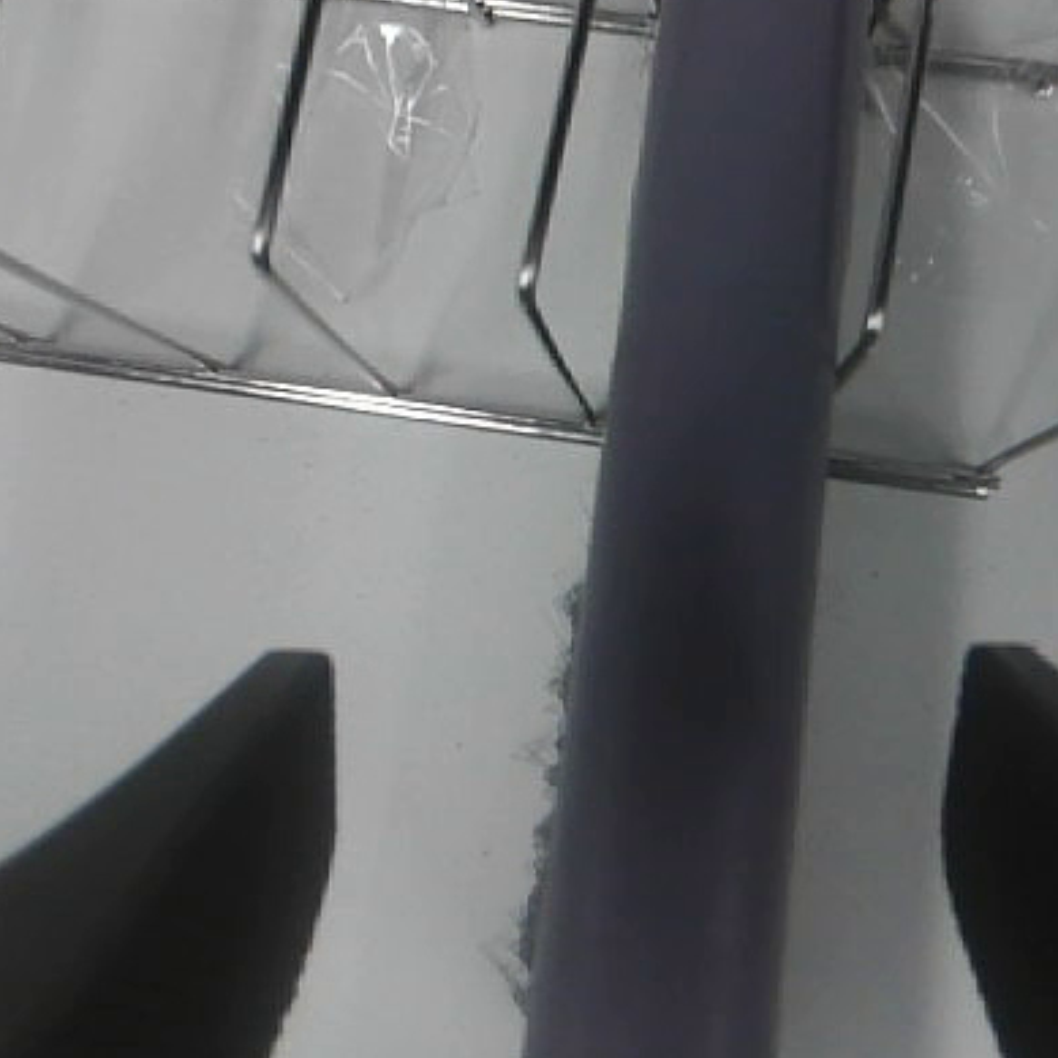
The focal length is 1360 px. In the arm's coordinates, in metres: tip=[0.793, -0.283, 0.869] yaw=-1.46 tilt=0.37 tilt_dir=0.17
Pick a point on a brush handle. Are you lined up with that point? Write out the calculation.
Brush handle: at (659, 934)
Going straight down, the gripper lands at: (640, 660)
Error right in the image ≈ 0.003 m
Error up in the image ≈ -0.029 m
Image right, in the arm's axes = (cos(yaw), sin(yaw)) = (cos(-1.46), sin(-1.46)) = (0.111, -0.994)
Image up, in the arm's axes = (-sin(yaw), cos(yaw)) = (0.994, 0.111)
Move = error right × image right + error up × image up = 0.003 × (0.111, -0.994) + (-0.029) × (0.994, 0.111) = (-0.028, -0.006) m
Goal = tip + move = (0.793, -0.283) + (-0.028, -0.006) = (0.765, -0.289) m
Distance to move = √((-0.028)² + (-0.006)²) = 0.029 m
Lined up (within 0.02 m)? 0.029 ≥ 0.02, so no
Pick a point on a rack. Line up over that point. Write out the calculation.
Rack: at (1, 335)
Going straight down, the gripper lands at: (640, 660)
Error right in the image ≈ -0.126 m
Error up in the image ≈ 0.041 m
Image right, in the arm's axes = (cos(yaw), sin(yaw)) = (cos(-1.46), sin(-1.46)) = (0.111, -0.994)
Image up, in the arm's axes = (-sin(yaw), cos(yaw)) = (0.994, 0.111)
Move = error right × image right + error up × image up = -0.126 × (0.111, -0.994) + 0.041 × (0.994, 0.111) = (0.027, 0.130) m
Goal = tip + move = (0.793, -0.283) + (0.027, 0.130) = (0.820, -0.153) m
Distance to move = √(0.027² + 0.130²) = 0.133 m
Lined up before the move (within 0.02 m)? 0.133 ≥ 0.02, so no
